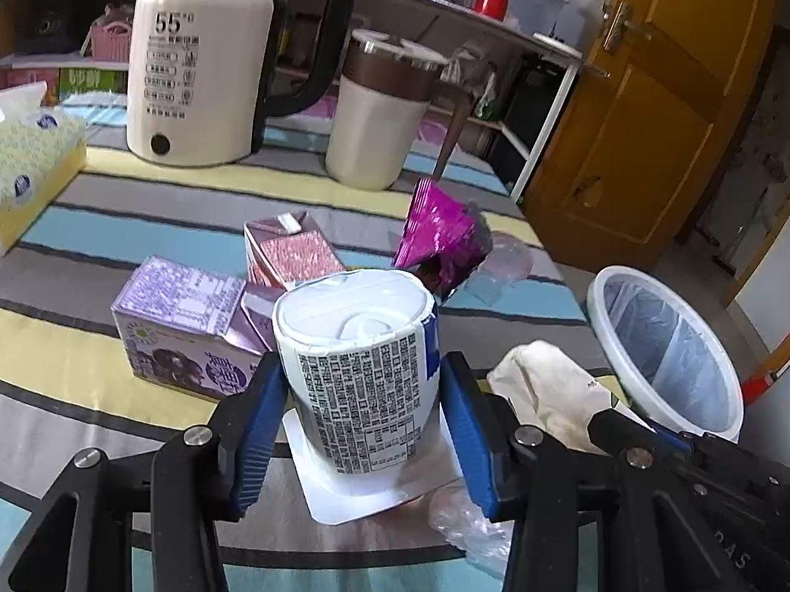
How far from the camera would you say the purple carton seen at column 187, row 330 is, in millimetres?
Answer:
That's 135 millimetres.
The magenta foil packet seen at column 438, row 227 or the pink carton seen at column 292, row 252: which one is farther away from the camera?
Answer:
It would be the magenta foil packet.
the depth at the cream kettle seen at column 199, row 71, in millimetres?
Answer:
I'd estimate 266 millimetres.
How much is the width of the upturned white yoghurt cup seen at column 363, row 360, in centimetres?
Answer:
It measures about 4.1 centimetres.
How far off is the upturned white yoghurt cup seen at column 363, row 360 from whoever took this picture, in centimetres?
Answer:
Depth: 9.2 centimetres.
